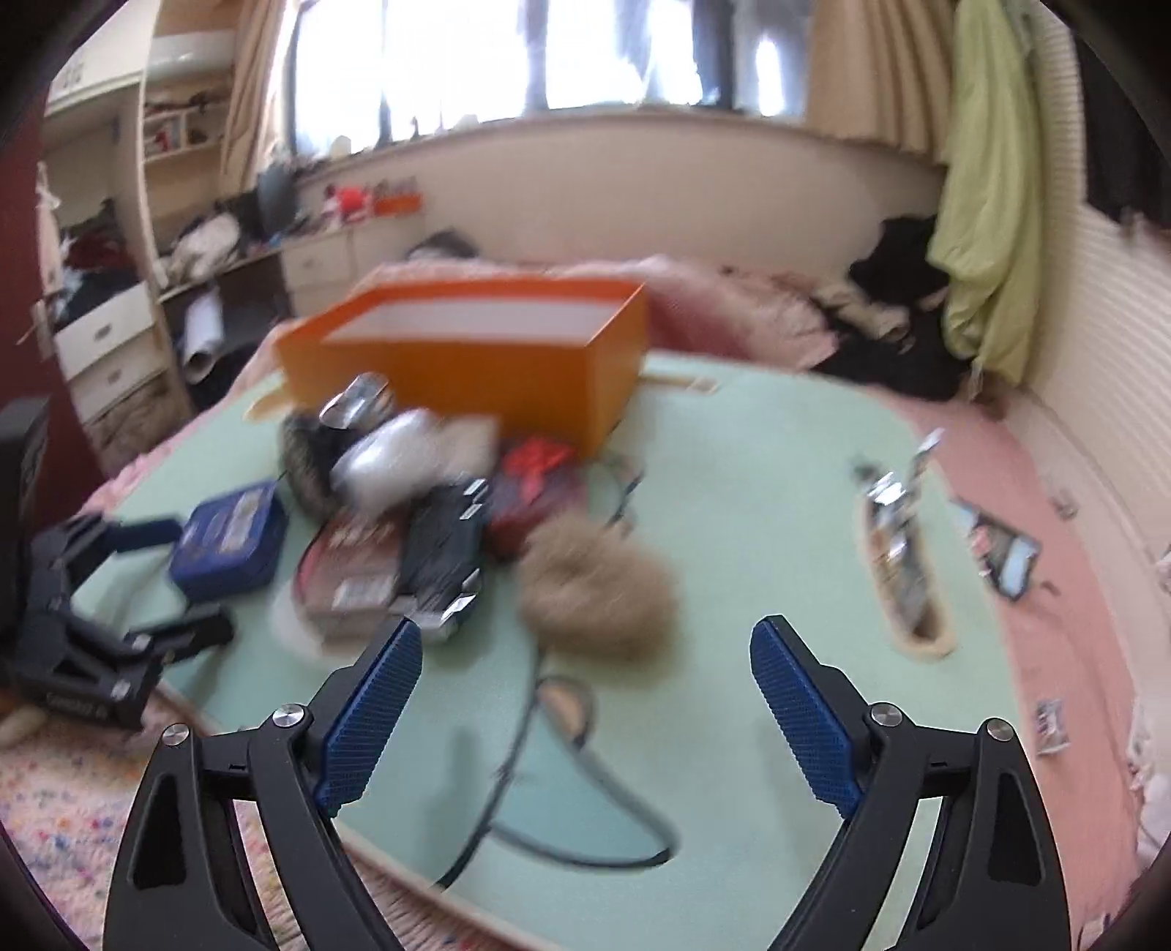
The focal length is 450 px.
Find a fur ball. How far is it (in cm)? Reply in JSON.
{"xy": [595, 592], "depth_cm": 13.6}
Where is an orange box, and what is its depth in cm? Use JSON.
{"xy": [542, 355], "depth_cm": 20.1}
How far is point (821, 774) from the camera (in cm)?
6.4
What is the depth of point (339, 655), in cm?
14.6
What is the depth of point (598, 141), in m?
1.103
